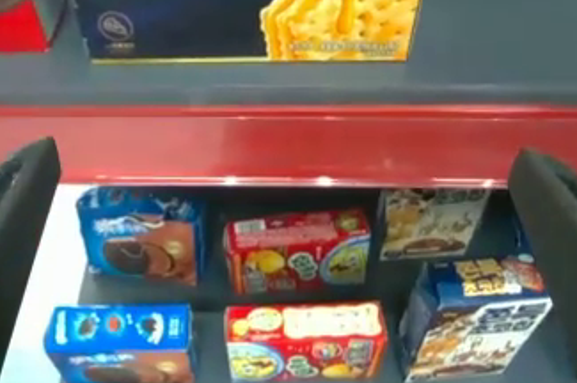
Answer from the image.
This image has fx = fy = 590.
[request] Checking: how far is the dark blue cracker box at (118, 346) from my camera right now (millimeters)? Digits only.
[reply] 553
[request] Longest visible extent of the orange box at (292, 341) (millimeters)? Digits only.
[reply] 151
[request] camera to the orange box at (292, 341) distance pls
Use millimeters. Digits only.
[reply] 560
